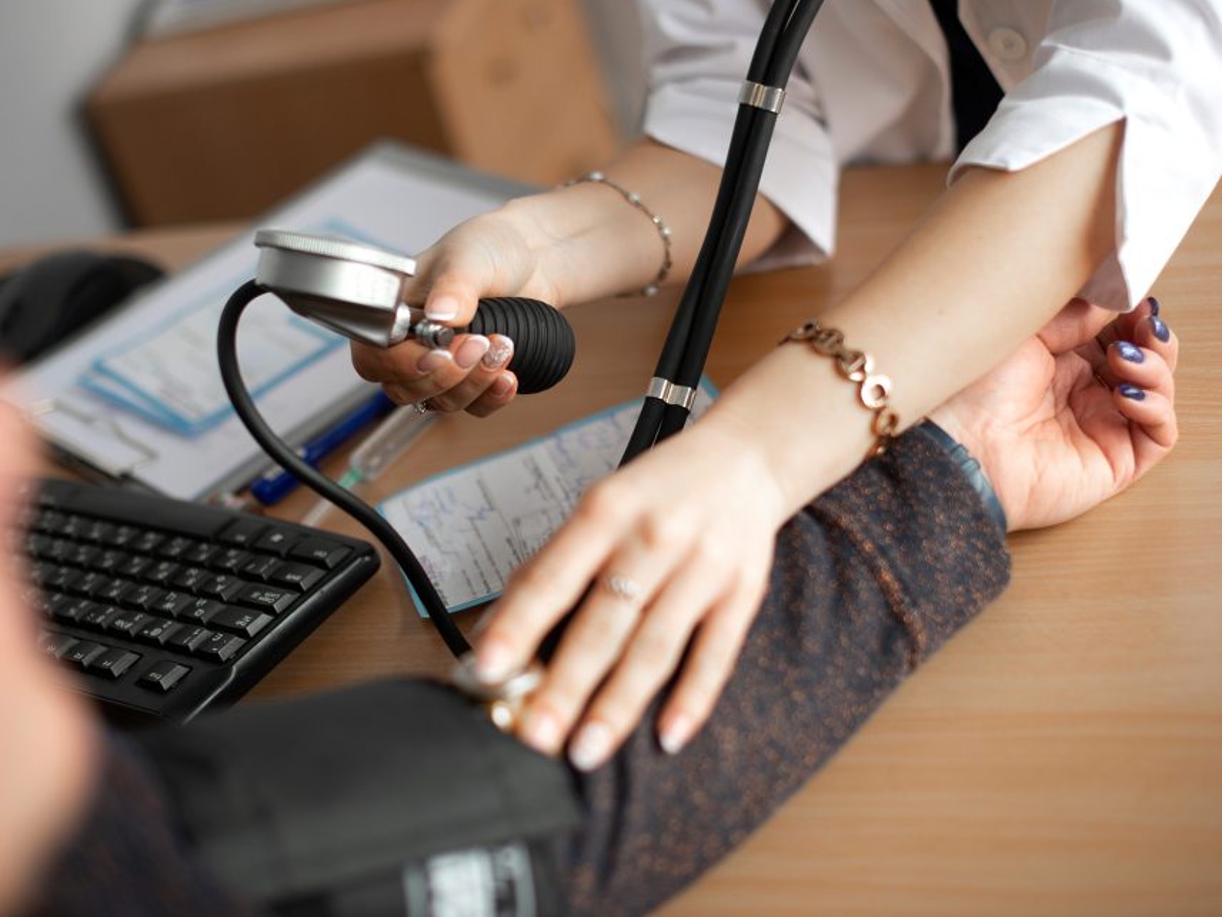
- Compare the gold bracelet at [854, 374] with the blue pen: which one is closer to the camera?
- The gold bracelet
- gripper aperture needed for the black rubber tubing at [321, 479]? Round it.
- 1 cm
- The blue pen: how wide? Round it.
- 1 cm
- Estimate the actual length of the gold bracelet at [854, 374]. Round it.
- 6 cm
